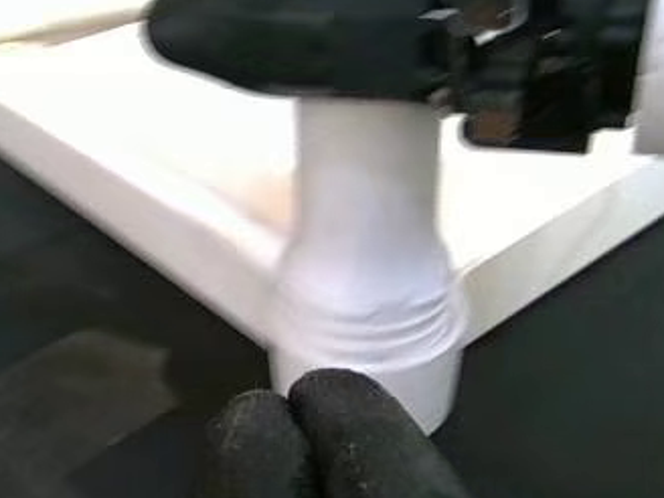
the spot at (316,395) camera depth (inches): 3.4
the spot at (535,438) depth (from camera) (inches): 8.5
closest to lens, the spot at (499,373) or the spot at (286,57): spot at (286,57)
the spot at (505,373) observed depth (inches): 9.4
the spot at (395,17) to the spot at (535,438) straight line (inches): 4.8
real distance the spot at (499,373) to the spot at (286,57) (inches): 4.8
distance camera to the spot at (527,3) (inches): 5.5
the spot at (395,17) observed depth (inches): 5.8
